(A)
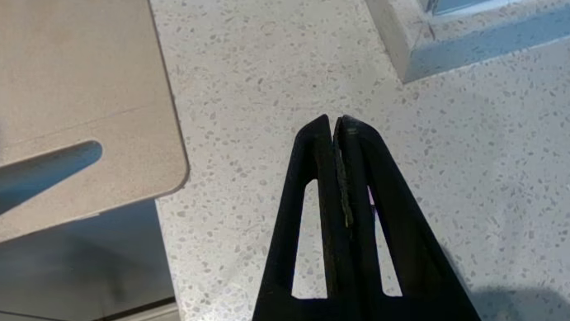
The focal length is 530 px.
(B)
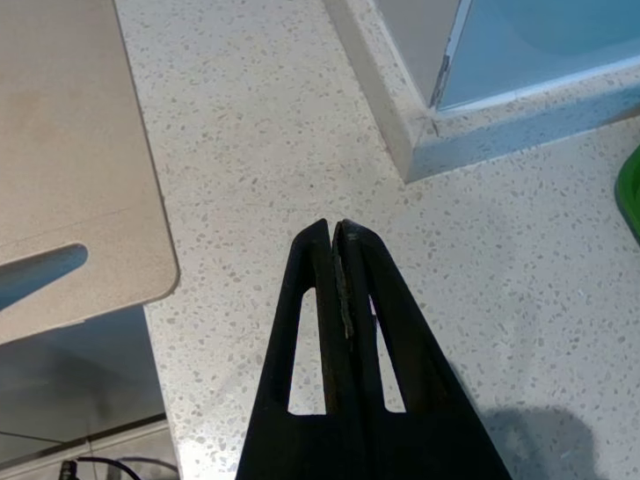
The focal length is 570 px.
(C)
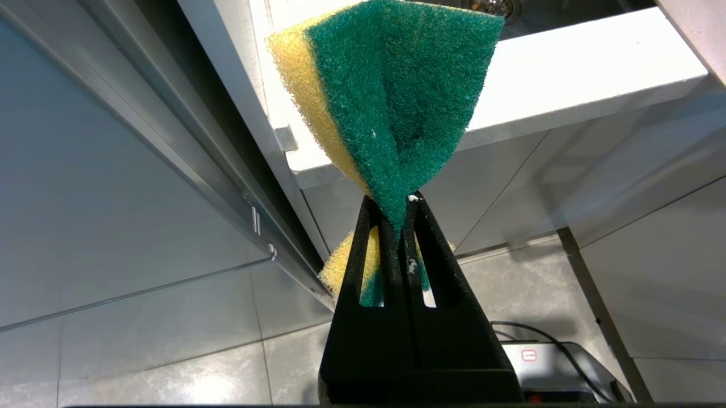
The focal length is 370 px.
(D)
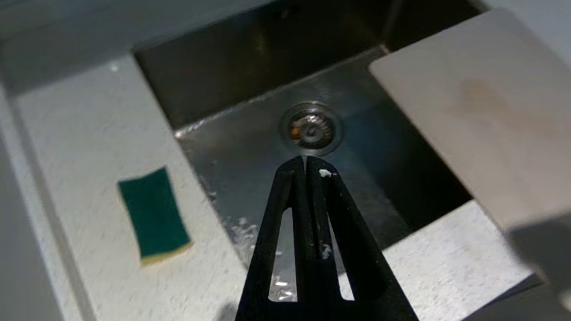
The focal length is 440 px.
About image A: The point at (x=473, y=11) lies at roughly 30 centimetres from the camera.
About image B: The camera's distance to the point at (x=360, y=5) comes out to 33 centimetres.
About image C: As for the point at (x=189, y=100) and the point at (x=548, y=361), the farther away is the point at (x=548, y=361).
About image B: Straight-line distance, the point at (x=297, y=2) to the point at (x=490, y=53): 16 centimetres.
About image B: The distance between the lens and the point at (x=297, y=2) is 39 centimetres.
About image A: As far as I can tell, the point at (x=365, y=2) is 35 centimetres from the camera.
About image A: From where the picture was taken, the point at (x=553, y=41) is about 33 centimetres away.
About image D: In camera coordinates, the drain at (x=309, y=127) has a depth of 81 centimetres.
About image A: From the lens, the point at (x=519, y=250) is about 29 centimetres away.
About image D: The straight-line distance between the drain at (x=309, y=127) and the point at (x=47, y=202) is 48 centimetres.
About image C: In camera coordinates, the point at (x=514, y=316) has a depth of 107 centimetres.
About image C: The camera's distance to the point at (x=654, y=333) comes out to 86 centimetres.
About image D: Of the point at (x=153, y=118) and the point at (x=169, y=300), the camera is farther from the point at (x=153, y=118).
